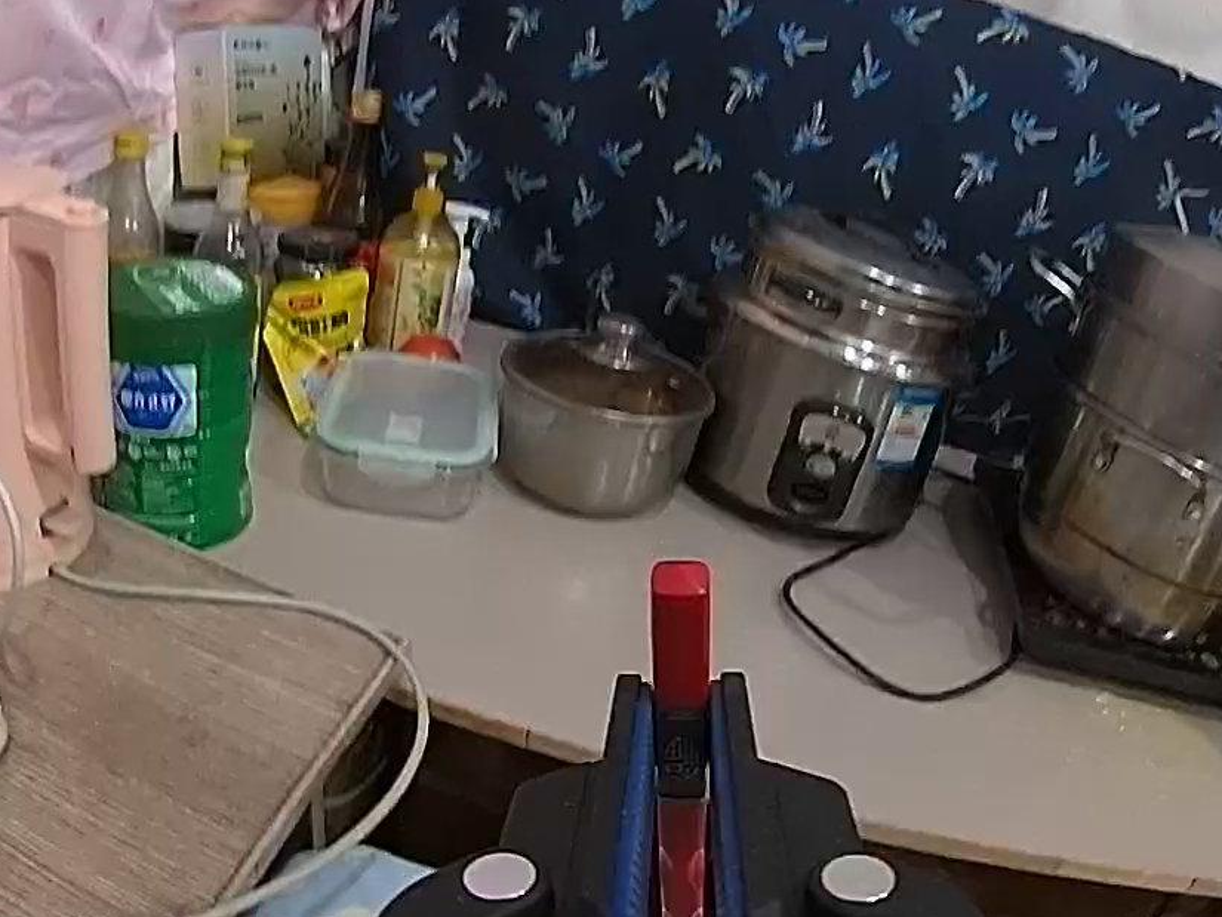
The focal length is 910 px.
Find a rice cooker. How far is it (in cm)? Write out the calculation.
Location: (834, 391)
Edge pixels: (707, 344), (945, 413)
Size in the image = sqrt((945 - 707)**2 + (413 - 344)**2) = 248 px
Physical size ~ 22.2 cm
Distance from the camera = focal length * physical size / size in the image = 910 * 22.2 / 248 = 81.5 cm
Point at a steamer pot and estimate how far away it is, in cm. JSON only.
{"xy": [1197, 421], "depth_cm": 62.9}
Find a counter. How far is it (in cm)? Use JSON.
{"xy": [619, 599], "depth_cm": 68.6}
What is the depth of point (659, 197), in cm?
101.7
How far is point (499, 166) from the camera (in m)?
1.042
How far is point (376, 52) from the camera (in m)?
0.983
